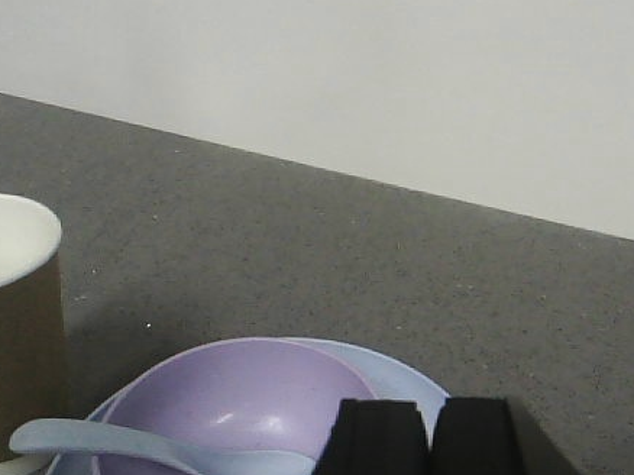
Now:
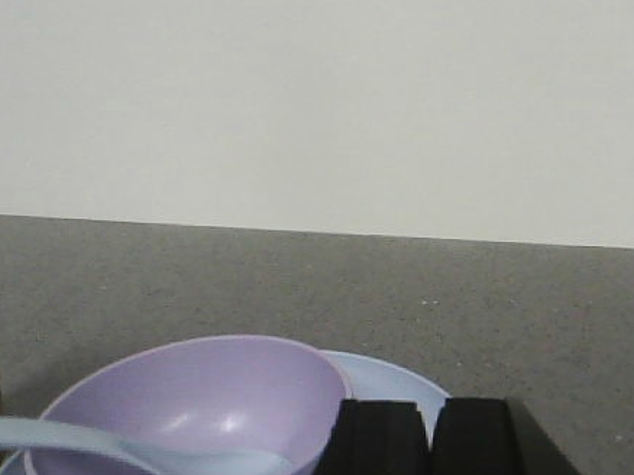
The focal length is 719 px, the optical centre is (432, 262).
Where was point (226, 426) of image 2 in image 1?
[264, 427]
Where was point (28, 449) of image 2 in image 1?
[95, 455]
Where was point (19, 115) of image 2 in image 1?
[82, 9]
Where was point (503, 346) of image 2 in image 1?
[528, 353]
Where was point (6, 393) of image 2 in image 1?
[64, 333]
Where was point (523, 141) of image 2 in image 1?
[585, 127]
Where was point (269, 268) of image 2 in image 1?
[315, 218]
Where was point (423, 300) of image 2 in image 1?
[459, 283]
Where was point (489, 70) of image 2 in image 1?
[565, 50]
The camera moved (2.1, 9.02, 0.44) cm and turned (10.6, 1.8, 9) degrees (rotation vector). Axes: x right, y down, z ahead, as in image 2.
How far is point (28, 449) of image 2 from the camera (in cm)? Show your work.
In image 1: (95, 455)
Lens distortion: small
With the camera's turn undone = (95, 455) rotated by (-10.6, -1.8, -9) degrees = (88, 670)
Disparity in y = 670 - 449 = 221 px
Pixels from centre = 670 - 262 = 408 px
Depth = (focal length * move down - pixels from centre * move ahead) / disparity = (719 * 9.02 - 408 * 0.44) / 221 = (6485.38 - 179.52) / 221 = 6305.86 / 221 = 28.5 cm
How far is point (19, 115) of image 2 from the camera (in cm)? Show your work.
In image 1: (82, 9)
Lens distortion: small
With the camera's turn undone = (82, 9) rotated by (-10.6, -1.8, -9) degrees = (44, 205)
Disparity in y = 205 - 115 = 90 px
Pixels from centre = 205 - 262 = -57 px
Depth = (focal length * move down - pixels from centre * move ahead) / disparity = (719 * 9.02 - (-57) * 0.44) / 90 = (6485.38 - (-25.08)) / 90 = 6510.46 / 90 = 72.3 cm
